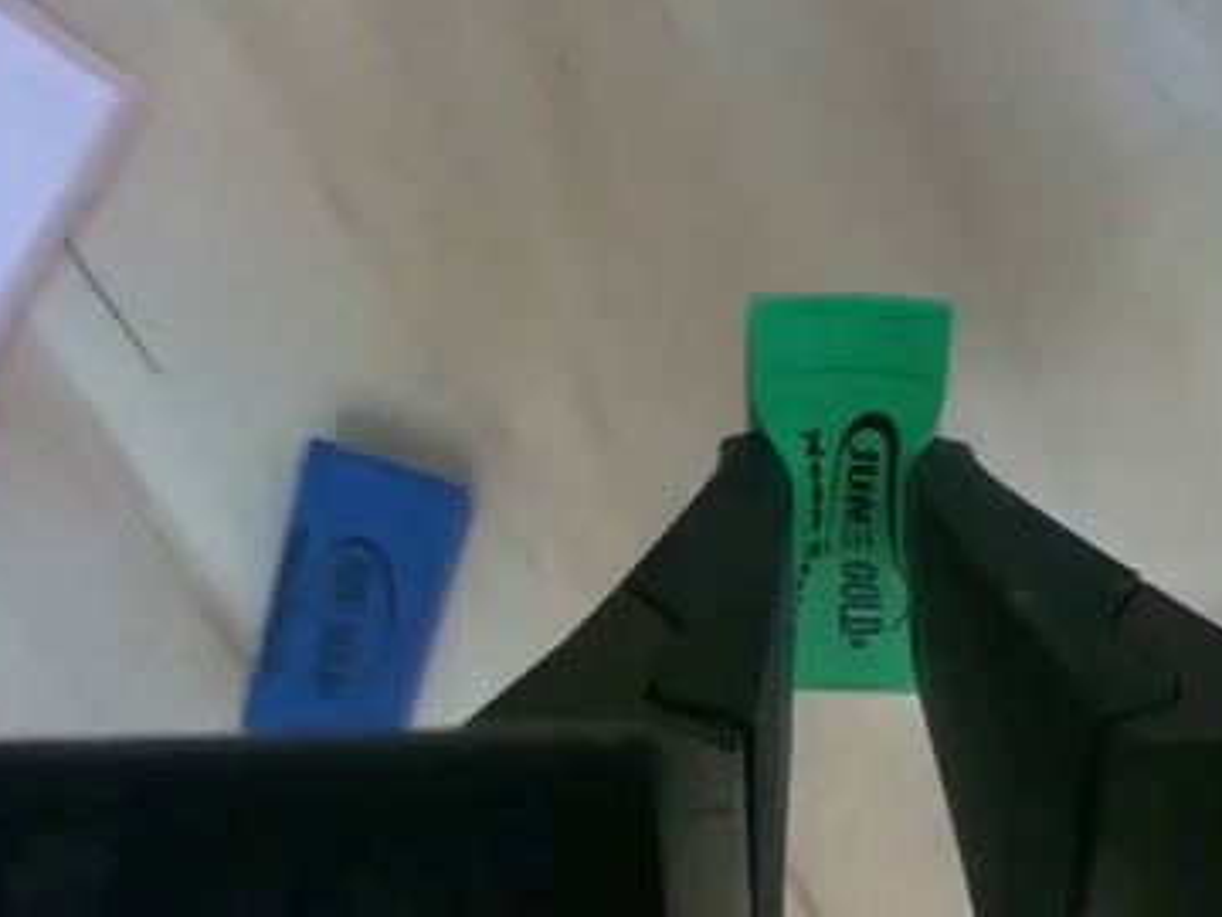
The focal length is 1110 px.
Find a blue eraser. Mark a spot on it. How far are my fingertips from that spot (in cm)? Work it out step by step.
Where the fingertips would meet: pixel (872, 484), depth ≈ 10.9 cm
Blue eraser: pixel (330, 585), depth ≈ 13.7 cm
Ahead = object depth − fingertip depth = 13.7 − 10.9 = 2.8 cm
Right of the fingertips ≈ -6.5 cm
Down from the fingertips ≈ 1.8 cm
Total distance = √(ahead² + right² + down²) = √(2.8² + (-6.5)² + 1.8²) = 7.3 cm
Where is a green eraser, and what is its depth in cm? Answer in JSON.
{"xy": [843, 483], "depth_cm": 11.1}
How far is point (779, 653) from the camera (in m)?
0.070
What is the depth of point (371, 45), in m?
0.125
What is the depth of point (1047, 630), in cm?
6.9
